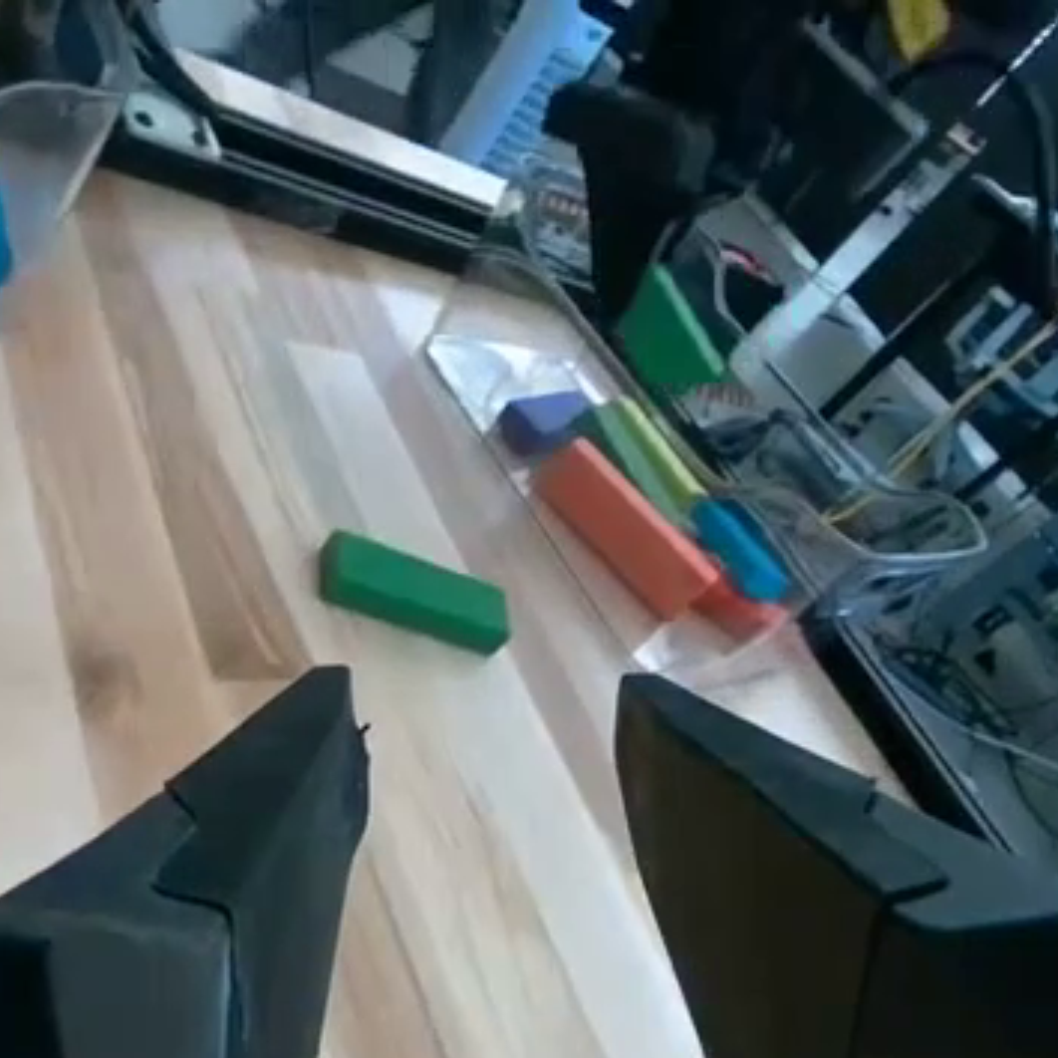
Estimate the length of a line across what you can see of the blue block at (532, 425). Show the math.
Physical span ≈ 4.0 cm
Edge pixels: (501, 431), (581, 418)
Span in pixels = sqrt((581 - 501)^2 + (431 - 418)^2) = 81 px
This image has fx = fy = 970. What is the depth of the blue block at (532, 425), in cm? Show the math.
Distance from the camera = focal length * physical span / span in pixels = 970 * 4.0 / 81 = 47.9 cm
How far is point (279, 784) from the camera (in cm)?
7.7
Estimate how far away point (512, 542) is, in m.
0.43
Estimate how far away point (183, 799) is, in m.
0.07
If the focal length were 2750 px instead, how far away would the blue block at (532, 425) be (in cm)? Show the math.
Distance from the camera = focal length * physical span / span in pixels = 2750 * 4.0 / 81 = 135.8 cm
